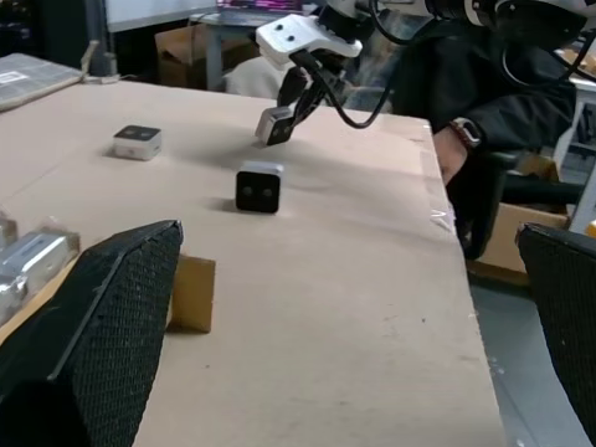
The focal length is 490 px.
Question: how far away is the point at [185, 179] from the camera in this shot
Measure in cm. Round it.
Answer: Around 47 cm

Question: depth of the point at [452, 417]
Measure in cm. Round it.
Answer: Around 26 cm

Question: In this picture, how far from the camera is the person at [450, 72]? Measure in cm. Round it.
Answer: Around 90 cm

